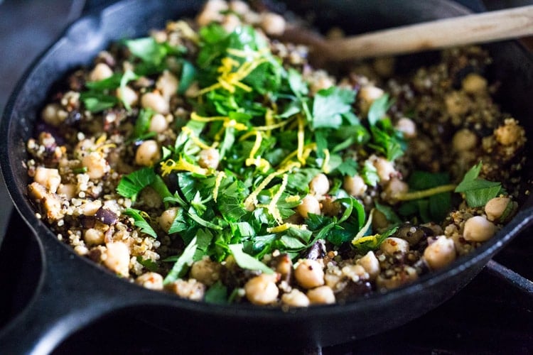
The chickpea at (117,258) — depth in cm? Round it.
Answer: The chickpea at (117,258) sits about 34 cm away.
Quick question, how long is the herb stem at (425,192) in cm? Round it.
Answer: About 3 cm.
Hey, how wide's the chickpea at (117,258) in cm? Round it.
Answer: Maybe 1 cm.
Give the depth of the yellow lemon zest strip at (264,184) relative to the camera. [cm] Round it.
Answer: The yellow lemon zest strip at (264,184) sits about 37 cm away.
